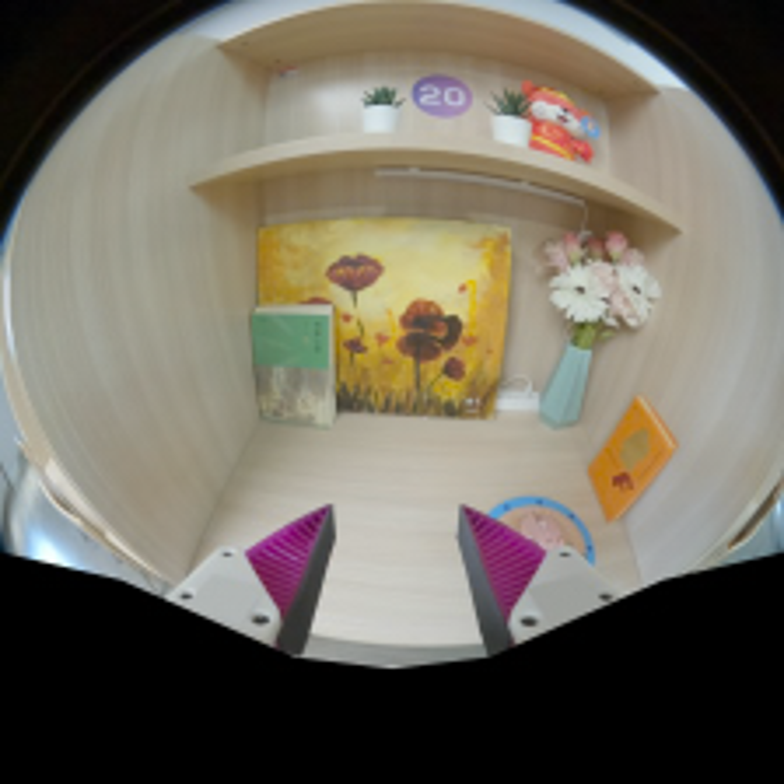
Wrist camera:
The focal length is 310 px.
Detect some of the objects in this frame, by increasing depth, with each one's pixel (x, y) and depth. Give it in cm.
pink and white flower: [617, 243]; 36.2 cm
pink and white flower: [631, 257]; 36.8 cm
orange book: [635, 453]; 37.7 cm
pink and white flower: [621, 309]; 39.0 cm
pink and white flower: [603, 271]; 39.1 cm
pink and white flower: [572, 246]; 41.8 cm
pink and white flower: [596, 250]; 42.5 cm
pink and white flower: [554, 253]; 45.8 cm
yellow flower painting: [421, 306]; 55.4 cm
light blue vase: [561, 400]; 56.0 cm
green book: [292, 344]; 56.4 cm
white power strip: [509, 397]; 66.7 cm

